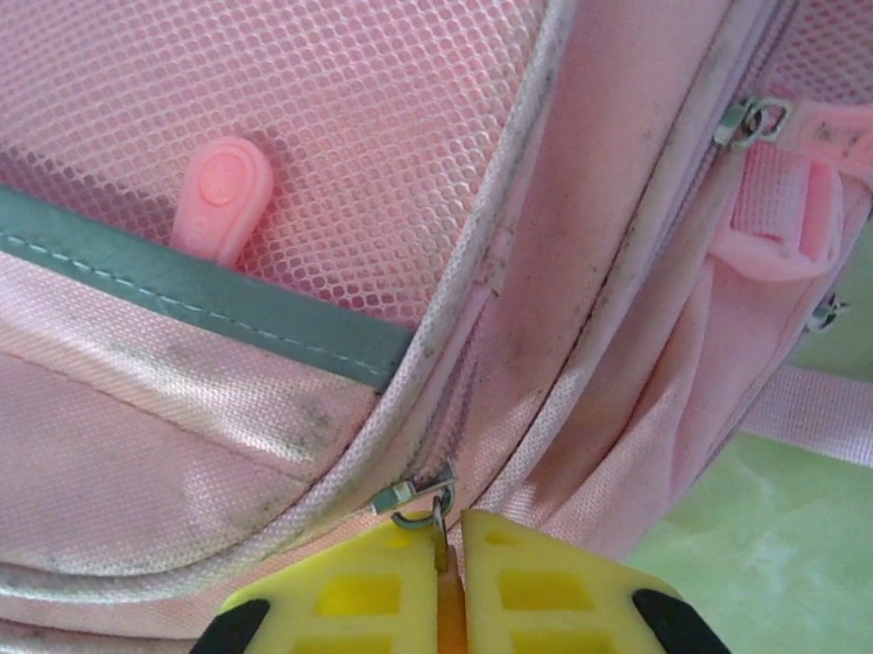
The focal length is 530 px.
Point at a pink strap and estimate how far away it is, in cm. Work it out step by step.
Location: (819, 410)
Edges: (805, 448), (824, 373)
Apparent span = sqrt((824 - 805)^2 + (448 - 373)^2) = 77 px
Real span: about 2.6 cm
Distance from the camera = focal length * real span / apparent span = 530 * 2.6 / 77 = 17.9 cm
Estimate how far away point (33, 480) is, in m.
0.087
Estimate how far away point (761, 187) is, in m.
0.111
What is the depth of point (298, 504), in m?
0.085
